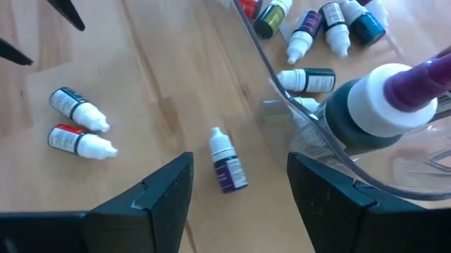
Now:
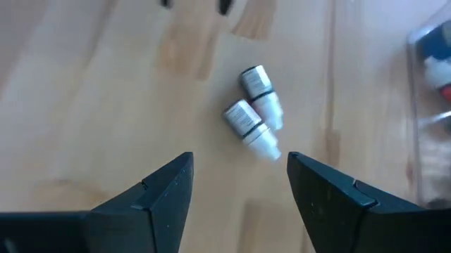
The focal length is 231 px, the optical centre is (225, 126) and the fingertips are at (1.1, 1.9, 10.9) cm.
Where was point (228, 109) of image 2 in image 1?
[49, 139]
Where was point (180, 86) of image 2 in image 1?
[12, 144]
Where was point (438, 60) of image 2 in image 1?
out of view
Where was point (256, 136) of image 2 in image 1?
[83, 147]
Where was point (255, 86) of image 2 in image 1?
[64, 106]
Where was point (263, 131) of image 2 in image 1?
[88, 140]
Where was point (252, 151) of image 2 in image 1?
[89, 159]
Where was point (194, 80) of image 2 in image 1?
[24, 129]
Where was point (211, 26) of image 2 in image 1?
[17, 81]
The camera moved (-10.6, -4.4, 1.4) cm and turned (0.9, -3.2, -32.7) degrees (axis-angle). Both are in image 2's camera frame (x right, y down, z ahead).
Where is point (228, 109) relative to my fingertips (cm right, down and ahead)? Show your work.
Same point in image 1: (49, 139)
Lens distortion: small
Without the rotation = (49, 139) rotated by (-0.9, 3.2, 32.7) degrees = (87, 52)
Parallax in x = 87 − 228 = -141 px
Pixels from centre = 87 − 225 = -138 px
Depth = (focal length × move right − pixels from centre × move ahead) / parallax = (231 × (-10.6) − (-138) × 1.4) / (-141) = (-2448.6 − (-193.2)) / (-141) = -2255.4 / (-141) = 16.0 cm
Right of the camera = (x − centre x) × depth / focal length = (228 − 225) × 16.0 / 231 = 0.2 cm
Down from the camera = (y − centre y) × depth / focal length = (109 − 126) × 16.0 / 231 = -1.2 cm
Offset = (right, down, depth) − fingertips = (0.2, -1.2, 16.0) − (1.1, 1.9, 10.9) = (-0.9, -3.1, 5.1) cm
Would closing now pinch that exact spot? no
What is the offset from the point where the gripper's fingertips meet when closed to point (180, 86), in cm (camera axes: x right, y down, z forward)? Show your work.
Same point in image 1: (12, 144)
Lens distortion: small
Without the rotation = (12, 144) rotated by (-0.9, 3.2, 32.7) degrees = (56, 38)
Parallax in x = 56 − 180 = -124 px
Pixels from centre = 56 − 225 = -169 px
Depth = (focal length × move right − pixels from centre × move ahead) / parallax = (231 × (-10.6) − (-169) × 1.4) / (-124) = (-2448.6 − (-236.6)) / (-124) = -2212 / (-124) = 17.8 cm
Right of the camera = (x − centre x) × depth / focal length = (180 − 225) × 17.8 / 231 = -3.5 cm
Down from the camera = (y − centre y) × depth / focal length = (86 − 126) × 17.8 / 231 = -3.1 cm
Offset = (right, down, depth) − fingertips = (-3.5, -3.1, 17.8) − (1.1, 1.9, 10.9) = (-4.6, -5.0, 6.9) cm
Would closing now pinch that exact spot? no
